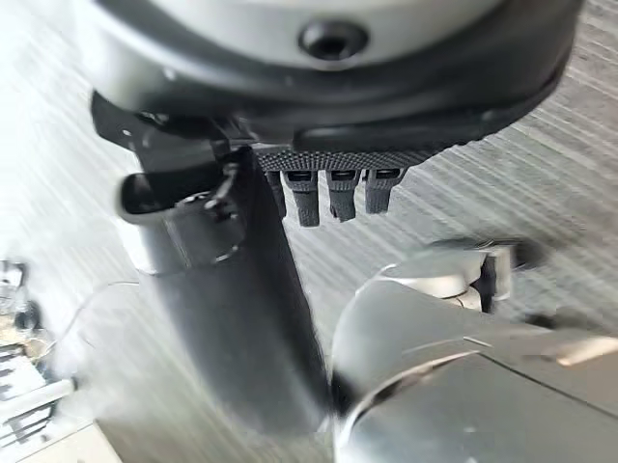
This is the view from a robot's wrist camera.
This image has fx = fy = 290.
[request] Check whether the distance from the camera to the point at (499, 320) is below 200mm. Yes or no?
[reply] yes
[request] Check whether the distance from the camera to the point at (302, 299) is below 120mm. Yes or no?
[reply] yes
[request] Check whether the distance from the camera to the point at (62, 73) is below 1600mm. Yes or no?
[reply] yes
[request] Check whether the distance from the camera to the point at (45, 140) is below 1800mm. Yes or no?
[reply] yes
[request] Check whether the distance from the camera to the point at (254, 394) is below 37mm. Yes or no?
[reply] no
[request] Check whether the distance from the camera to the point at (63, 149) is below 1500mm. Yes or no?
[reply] yes
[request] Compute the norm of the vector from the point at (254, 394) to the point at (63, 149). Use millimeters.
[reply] As the crow flies, the point at (254, 394) to the point at (63, 149) is 1196mm.
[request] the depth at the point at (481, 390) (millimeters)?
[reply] Seen from the camera, the point at (481, 390) lies at a depth of 94mm.
